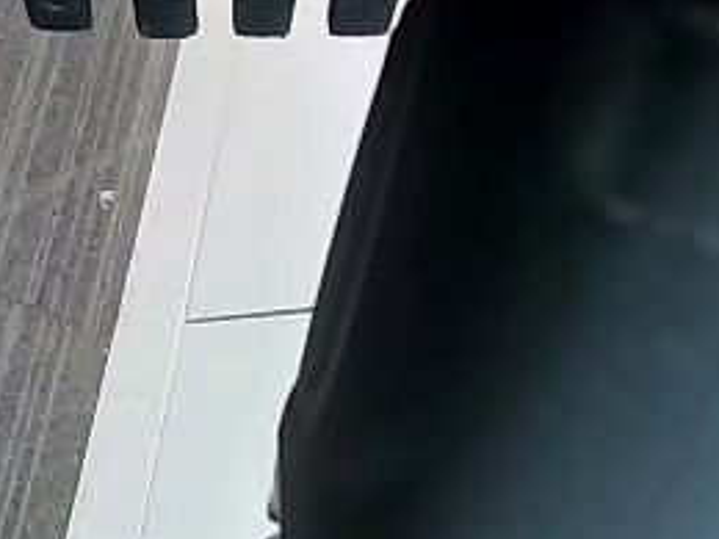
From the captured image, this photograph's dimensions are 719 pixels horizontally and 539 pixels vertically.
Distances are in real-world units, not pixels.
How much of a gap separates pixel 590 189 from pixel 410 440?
0.020m

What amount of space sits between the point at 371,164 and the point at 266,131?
0.690m

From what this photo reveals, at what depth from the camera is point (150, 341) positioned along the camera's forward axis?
731 mm

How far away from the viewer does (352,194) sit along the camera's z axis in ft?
0.225

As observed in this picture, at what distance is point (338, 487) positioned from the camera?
63 millimetres

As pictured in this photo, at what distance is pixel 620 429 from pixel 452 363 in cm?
1.0

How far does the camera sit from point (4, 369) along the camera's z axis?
66.6 cm

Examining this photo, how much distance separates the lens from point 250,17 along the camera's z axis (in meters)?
0.129

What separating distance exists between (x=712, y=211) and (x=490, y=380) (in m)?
0.016

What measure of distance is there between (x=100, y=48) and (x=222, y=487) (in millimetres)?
436

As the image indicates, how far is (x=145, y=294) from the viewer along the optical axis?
760mm

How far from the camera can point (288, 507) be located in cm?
6.9

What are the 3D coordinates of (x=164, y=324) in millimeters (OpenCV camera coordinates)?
(-172, 50, 728)

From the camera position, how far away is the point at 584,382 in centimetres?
5.4

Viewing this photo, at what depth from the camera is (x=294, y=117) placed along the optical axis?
725 mm

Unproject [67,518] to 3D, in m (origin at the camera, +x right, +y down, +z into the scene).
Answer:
(-0.249, 0.213, 0.709)

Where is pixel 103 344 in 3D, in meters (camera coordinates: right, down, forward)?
(-0.236, 0.070, 0.755)
